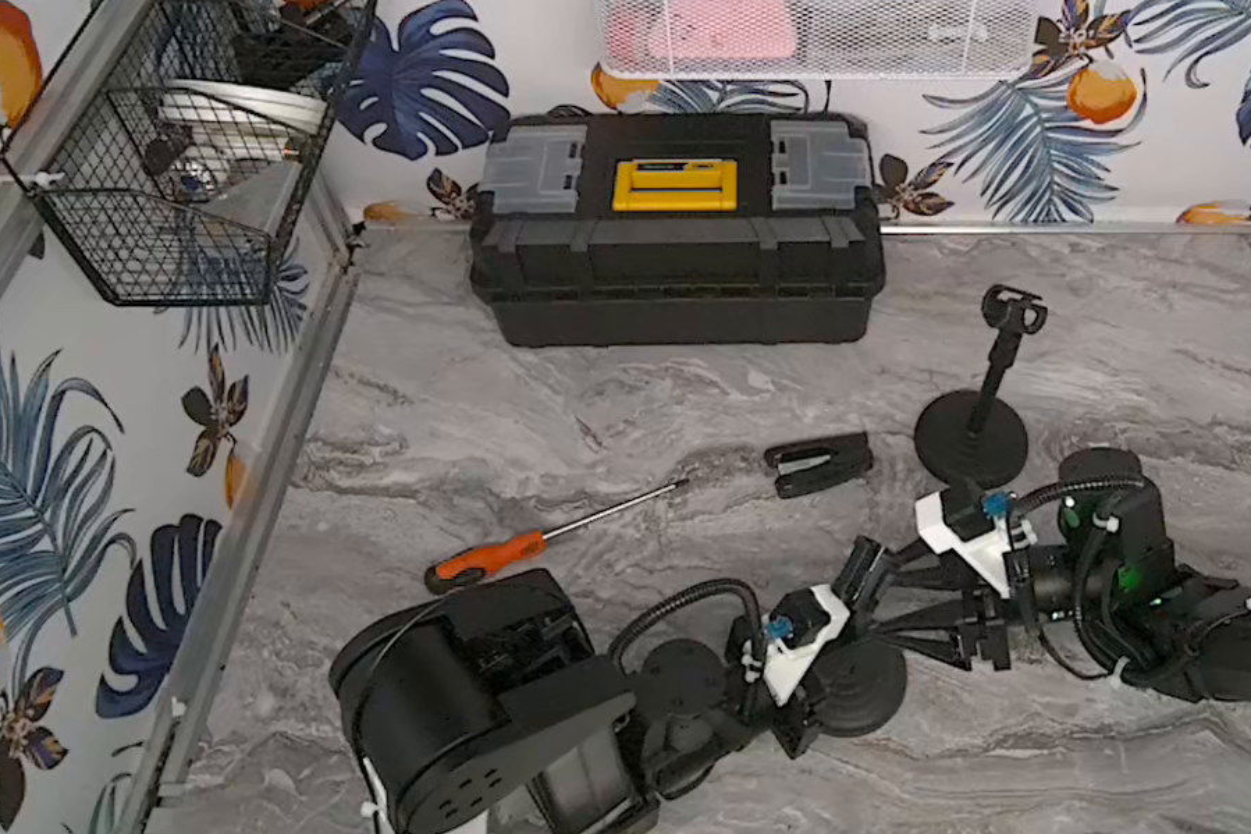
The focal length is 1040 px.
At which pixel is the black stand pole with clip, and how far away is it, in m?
(1016, 313), 0.891 m
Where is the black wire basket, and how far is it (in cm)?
(170, 162), 84.8 cm
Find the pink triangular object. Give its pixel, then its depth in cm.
(729, 3), 91.4 cm
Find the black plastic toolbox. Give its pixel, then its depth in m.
(590, 227), 0.999 m
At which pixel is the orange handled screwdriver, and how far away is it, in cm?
(465, 561), 93.9 cm
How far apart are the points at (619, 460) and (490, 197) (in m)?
0.289
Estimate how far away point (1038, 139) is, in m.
1.175
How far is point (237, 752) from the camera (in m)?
0.859
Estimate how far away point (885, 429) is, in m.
1.060
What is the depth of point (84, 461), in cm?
82.7
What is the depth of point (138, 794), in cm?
88.6
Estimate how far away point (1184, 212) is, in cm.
127.7
